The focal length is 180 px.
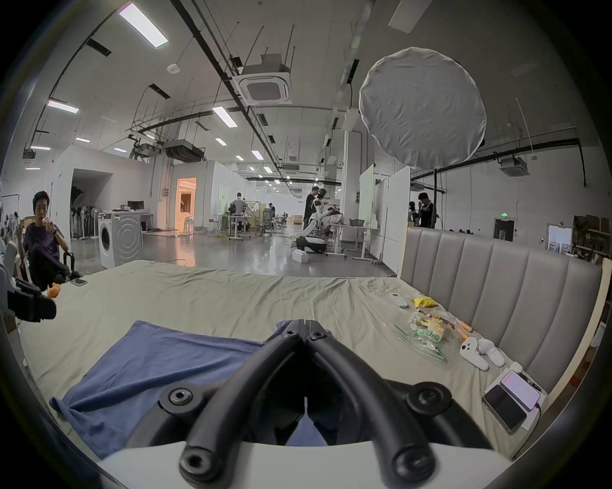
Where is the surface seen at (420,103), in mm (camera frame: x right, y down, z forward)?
(679, -841, 714)

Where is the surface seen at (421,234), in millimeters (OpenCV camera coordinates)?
(650, -59, 886)

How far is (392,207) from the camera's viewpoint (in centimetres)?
304.1

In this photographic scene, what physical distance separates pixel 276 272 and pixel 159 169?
706.5cm

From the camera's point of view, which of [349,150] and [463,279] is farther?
[349,150]

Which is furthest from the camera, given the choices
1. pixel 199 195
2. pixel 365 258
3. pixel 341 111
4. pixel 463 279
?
pixel 199 195

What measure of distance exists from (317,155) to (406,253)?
7.759m

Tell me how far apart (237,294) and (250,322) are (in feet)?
0.776

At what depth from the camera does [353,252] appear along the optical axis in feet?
14.816

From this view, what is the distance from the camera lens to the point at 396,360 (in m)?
0.391

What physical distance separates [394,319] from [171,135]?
342.03 inches

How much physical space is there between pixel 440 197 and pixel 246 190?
8877 mm

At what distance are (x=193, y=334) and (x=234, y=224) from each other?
602.7cm

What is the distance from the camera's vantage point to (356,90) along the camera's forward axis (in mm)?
3220

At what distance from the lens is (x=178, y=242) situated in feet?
14.567

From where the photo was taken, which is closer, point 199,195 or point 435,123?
point 435,123

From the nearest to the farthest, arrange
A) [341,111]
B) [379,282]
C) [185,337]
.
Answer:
[185,337] < [379,282] < [341,111]

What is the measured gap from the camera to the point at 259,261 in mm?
3301

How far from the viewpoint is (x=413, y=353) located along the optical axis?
40.8cm

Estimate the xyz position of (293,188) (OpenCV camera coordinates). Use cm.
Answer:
(-55.3, -234.8, 734.2)

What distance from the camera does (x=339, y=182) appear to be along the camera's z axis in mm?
7179

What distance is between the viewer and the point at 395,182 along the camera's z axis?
9.614 feet

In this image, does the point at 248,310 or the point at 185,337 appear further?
the point at 248,310
